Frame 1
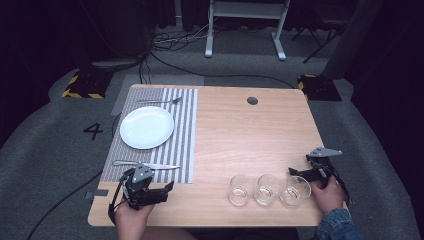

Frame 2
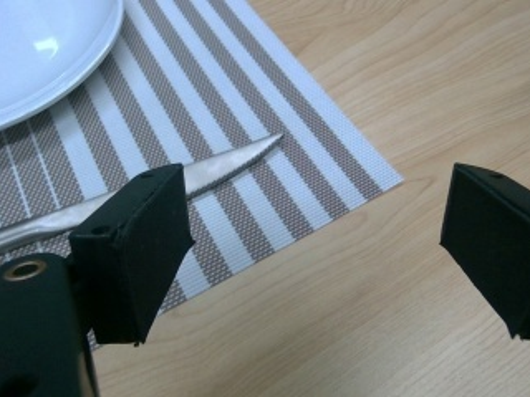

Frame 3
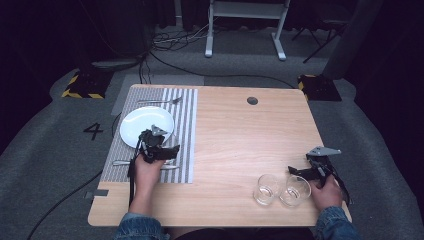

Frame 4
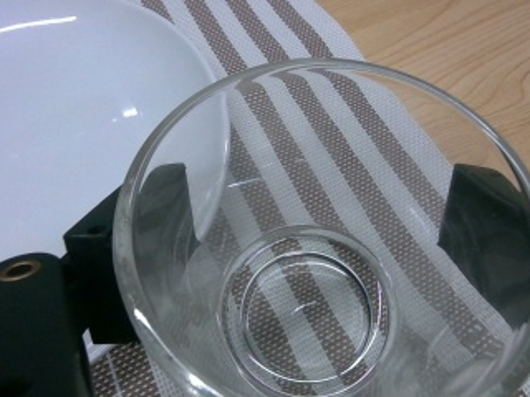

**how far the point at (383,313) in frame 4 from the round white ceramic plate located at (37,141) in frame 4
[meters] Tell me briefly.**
They're about 0.170 m apart.

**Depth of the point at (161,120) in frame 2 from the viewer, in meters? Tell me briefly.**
Approximately 0.214 m.

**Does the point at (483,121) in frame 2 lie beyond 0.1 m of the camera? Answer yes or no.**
Yes.

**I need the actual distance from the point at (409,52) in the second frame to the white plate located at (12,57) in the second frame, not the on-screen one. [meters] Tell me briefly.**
Just about 0.262 m.

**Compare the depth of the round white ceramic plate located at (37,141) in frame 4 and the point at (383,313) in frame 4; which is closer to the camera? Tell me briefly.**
The nearer one is the point at (383,313) in frame 4.

